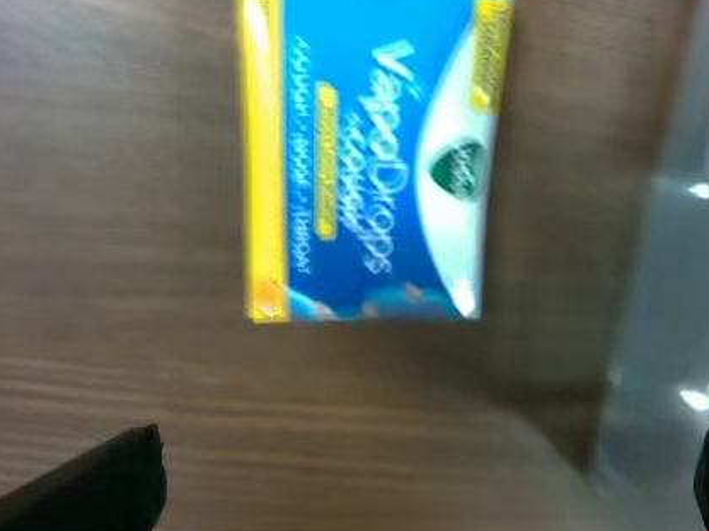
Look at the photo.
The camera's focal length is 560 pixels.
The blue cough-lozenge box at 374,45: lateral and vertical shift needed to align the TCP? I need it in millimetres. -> 17 millimetres to the left, then 58 millimetres up
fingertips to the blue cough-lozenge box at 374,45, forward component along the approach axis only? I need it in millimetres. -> 102 millimetres
